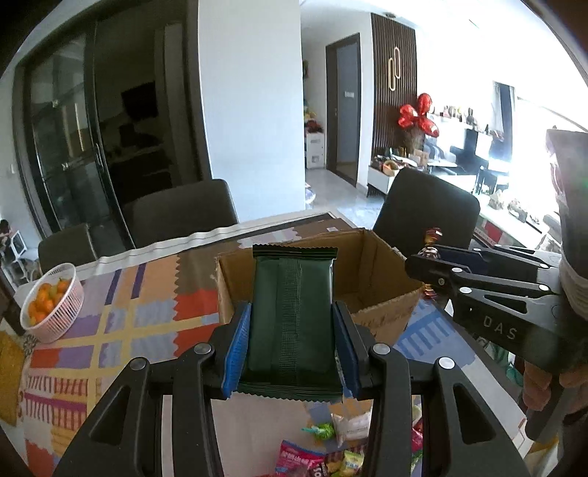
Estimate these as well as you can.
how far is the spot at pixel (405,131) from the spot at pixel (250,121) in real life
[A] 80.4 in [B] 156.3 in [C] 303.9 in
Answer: A
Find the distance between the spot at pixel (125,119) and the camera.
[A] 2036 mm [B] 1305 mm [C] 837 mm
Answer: B
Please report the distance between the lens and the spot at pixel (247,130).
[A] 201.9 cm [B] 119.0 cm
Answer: B
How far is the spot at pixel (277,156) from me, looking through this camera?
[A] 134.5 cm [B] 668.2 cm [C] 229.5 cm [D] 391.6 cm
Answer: A
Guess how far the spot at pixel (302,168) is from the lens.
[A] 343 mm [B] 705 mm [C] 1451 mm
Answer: C
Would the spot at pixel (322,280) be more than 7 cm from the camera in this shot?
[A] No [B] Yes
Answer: B
